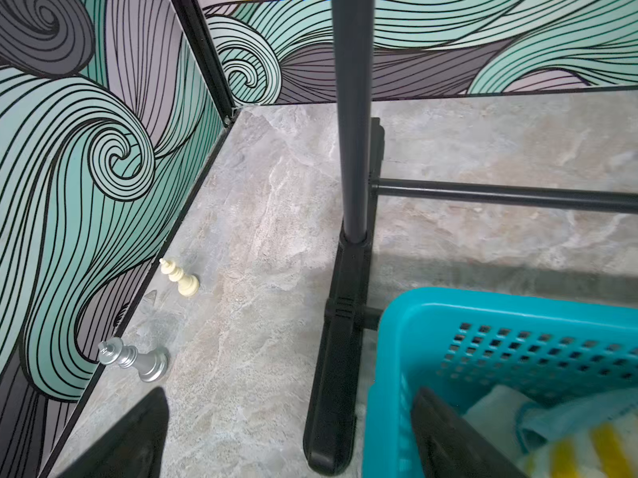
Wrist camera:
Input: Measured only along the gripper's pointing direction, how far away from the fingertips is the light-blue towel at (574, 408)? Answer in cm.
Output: roughly 4 centimetres
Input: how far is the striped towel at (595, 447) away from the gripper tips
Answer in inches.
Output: roughly 5 inches
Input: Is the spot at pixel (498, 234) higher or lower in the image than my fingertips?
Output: higher
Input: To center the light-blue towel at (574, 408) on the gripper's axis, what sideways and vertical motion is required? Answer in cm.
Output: right: 18 centimetres, down: 7 centimetres
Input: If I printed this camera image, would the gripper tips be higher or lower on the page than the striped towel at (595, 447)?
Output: higher
